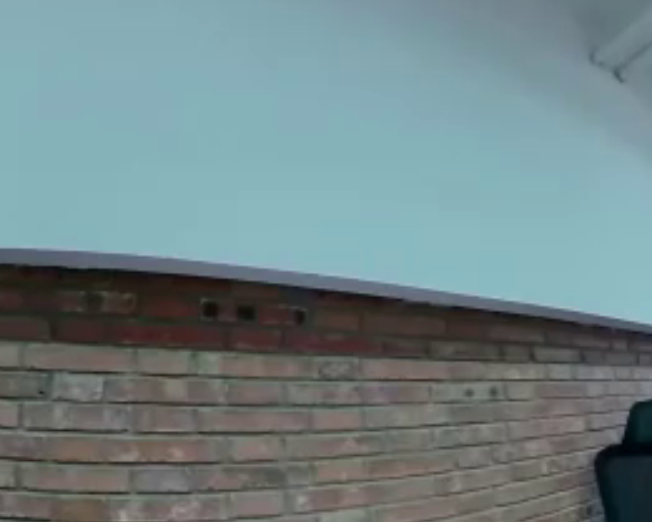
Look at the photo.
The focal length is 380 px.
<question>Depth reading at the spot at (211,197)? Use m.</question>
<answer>0.772 m.</answer>
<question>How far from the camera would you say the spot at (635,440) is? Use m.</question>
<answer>0.775 m.</answer>
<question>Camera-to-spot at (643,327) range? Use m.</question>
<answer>1.009 m.</answer>
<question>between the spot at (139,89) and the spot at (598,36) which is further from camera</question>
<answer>The spot at (598,36).</answer>
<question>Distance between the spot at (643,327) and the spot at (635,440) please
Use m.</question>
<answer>0.442 m.</answer>
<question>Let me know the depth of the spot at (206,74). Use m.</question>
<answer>0.867 m.</answer>
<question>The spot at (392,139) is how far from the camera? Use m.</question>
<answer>0.933 m.</answer>
